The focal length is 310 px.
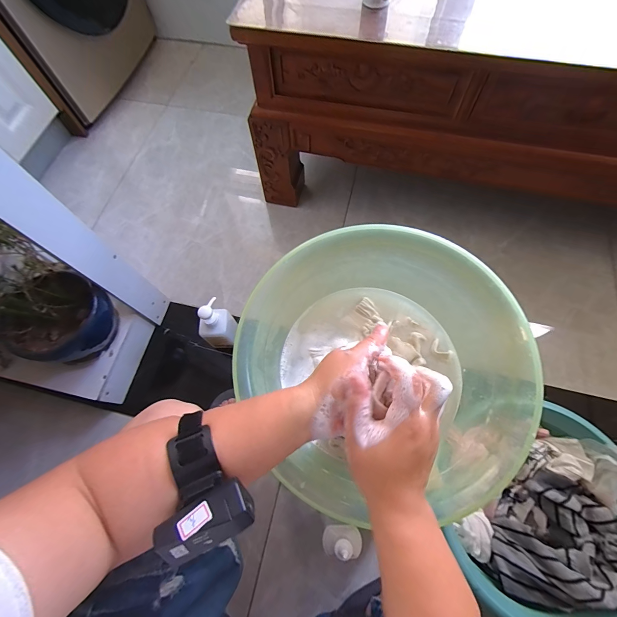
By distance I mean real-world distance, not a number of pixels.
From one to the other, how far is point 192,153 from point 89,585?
1.175m

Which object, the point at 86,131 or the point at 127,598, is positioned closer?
the point at 127,598

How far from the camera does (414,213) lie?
3.462 ft

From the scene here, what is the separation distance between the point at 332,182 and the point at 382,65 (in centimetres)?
45.9

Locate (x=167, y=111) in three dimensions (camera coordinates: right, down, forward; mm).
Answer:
(-536, -752, 1183)

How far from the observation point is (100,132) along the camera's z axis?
43.31 inches

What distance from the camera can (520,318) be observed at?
1.310 feet

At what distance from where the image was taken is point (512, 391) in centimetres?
39.1

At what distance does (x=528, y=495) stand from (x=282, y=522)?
51.7 centimetres

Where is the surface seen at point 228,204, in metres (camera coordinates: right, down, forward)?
(-0.266, -0.345, 1.027)

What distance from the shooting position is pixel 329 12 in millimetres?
586

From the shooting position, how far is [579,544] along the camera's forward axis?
22.74 inches

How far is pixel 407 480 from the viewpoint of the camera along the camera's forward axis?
254 mm

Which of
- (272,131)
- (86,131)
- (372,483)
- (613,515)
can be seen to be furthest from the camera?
(86,131)

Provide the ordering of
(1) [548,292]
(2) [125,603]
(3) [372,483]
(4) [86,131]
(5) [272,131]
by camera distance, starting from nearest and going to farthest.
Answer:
1. (3) [372,483]
2. (2) [125,603]
3. (5) [272,131]
4. (1) [548,292]
5. (4) [86,131]

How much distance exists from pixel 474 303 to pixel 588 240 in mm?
857

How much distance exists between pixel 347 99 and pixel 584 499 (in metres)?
0.947

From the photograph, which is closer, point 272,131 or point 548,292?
point 272,131

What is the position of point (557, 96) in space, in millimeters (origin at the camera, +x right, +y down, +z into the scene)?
(475, -403, 590)

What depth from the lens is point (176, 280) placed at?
0.928 meters

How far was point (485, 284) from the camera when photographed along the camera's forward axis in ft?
1.381

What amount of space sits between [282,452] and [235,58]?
1.505 m

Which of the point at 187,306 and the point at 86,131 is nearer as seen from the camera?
the point at 187,306
